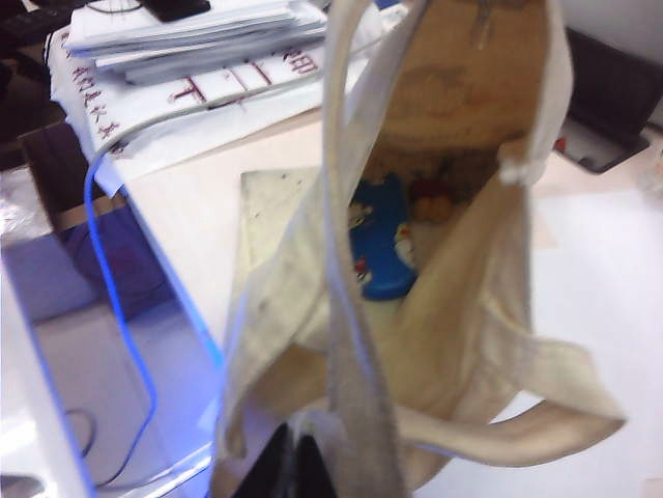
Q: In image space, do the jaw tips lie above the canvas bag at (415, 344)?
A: Nope.
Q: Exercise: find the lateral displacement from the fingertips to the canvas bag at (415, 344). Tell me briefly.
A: Approximately 61 mm right.
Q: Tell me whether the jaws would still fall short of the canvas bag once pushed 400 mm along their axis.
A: Nope
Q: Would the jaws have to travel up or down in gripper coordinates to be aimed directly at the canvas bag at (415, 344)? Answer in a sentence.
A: You'd move down.
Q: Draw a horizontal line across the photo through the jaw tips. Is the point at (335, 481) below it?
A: Yep.
